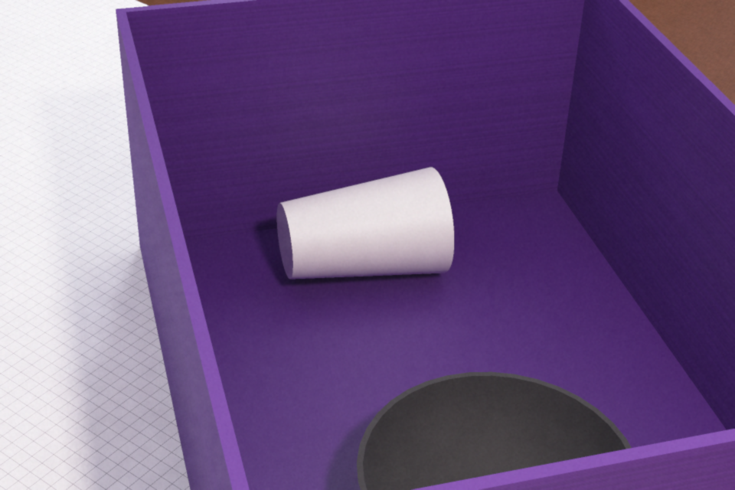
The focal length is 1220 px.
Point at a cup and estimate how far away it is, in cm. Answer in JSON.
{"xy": [369, 229], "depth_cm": 73.6}
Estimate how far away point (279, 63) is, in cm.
74.9
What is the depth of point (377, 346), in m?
0.73
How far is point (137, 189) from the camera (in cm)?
73.9
